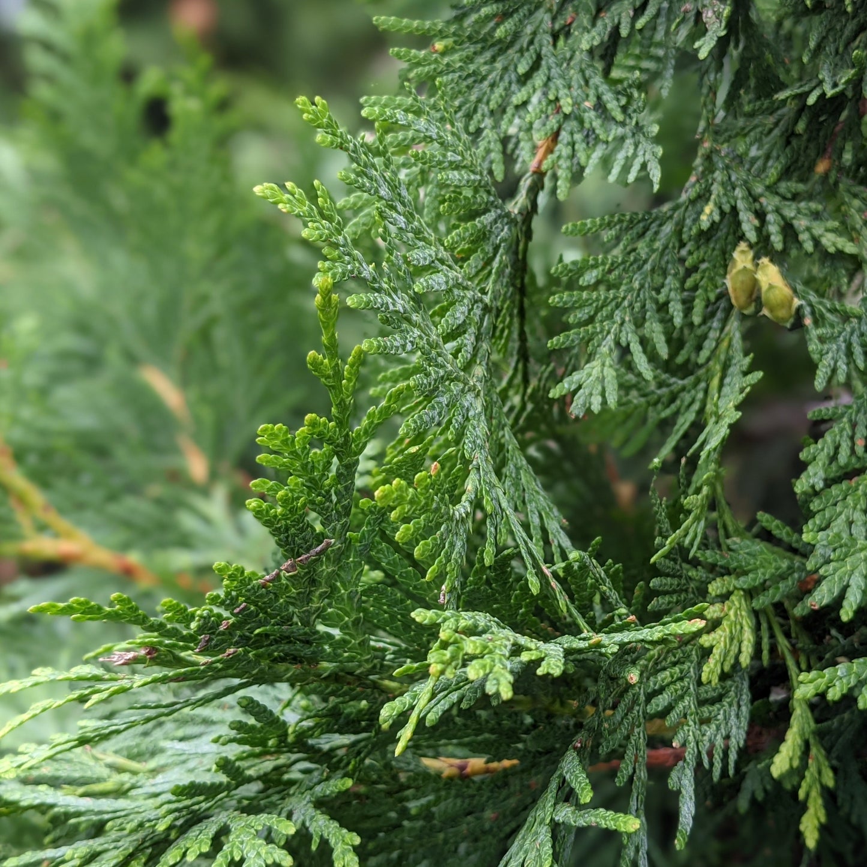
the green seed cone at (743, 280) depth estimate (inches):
7.0
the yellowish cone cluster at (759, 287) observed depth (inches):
7.0
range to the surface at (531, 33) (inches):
7.2
